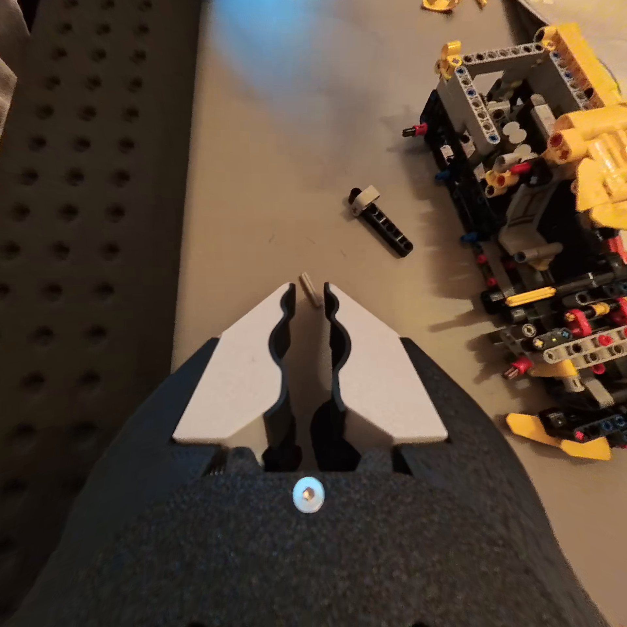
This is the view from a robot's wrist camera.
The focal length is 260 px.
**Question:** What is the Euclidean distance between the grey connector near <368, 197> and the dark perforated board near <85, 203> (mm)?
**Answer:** 157

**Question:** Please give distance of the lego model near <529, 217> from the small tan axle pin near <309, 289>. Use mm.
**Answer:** 139

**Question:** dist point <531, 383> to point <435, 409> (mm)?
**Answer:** 135

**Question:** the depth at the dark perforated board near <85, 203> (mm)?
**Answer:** 140

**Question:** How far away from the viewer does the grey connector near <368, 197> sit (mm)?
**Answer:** 161

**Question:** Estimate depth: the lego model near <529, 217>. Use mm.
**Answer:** 158

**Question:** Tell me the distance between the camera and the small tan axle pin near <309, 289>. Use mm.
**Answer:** 159

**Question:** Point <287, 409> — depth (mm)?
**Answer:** 76

